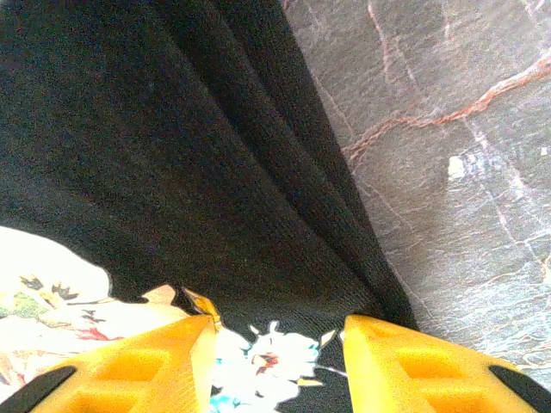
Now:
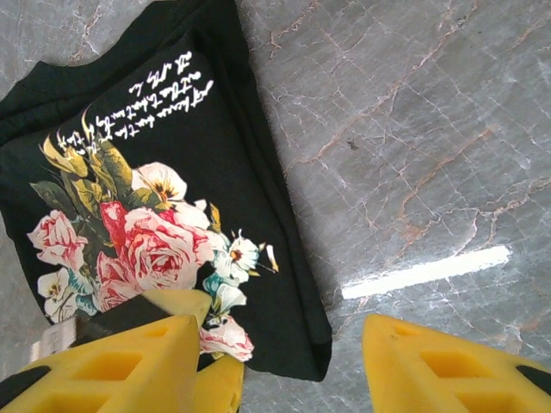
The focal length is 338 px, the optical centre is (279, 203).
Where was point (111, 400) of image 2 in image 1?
on the gripper
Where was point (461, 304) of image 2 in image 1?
out of view
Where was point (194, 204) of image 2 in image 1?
moved
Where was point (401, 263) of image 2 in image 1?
out of view
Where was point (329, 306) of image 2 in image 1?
hidden
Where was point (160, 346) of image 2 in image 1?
on the gripper
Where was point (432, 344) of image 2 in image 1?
on the gripper
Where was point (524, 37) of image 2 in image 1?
out of view
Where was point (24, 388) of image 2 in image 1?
on the gripper
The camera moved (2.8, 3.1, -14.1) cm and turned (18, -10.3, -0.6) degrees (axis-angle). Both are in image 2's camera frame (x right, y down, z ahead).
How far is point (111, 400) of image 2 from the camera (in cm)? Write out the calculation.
Match in image 1: it moves with the camera, so can't triangulate
Depth: about 5.4 cm
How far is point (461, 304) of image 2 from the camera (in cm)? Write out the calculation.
Match in image 1: out of view, so can't triangulate
Depth: about 19.7 cm
